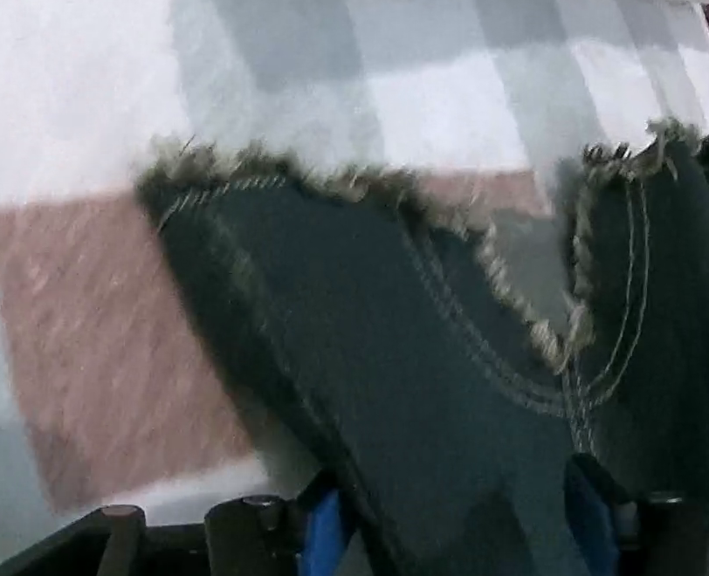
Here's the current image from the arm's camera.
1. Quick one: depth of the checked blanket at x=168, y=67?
177 mm
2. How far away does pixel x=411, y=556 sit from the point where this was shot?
146 mm
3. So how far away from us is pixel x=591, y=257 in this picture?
236 mm
